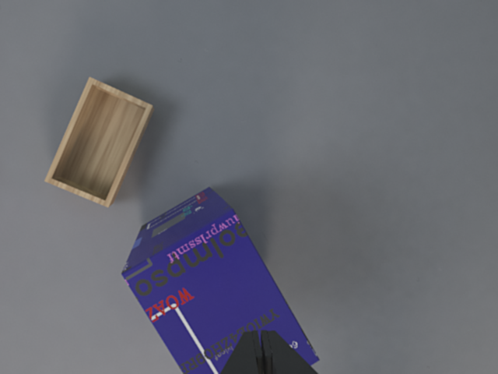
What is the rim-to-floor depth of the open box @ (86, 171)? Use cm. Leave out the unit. 2.9
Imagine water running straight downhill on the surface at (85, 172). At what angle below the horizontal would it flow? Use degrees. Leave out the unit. 0
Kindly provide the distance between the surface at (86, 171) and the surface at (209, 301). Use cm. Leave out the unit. 19.6
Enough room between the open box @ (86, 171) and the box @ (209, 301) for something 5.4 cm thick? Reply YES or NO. NO
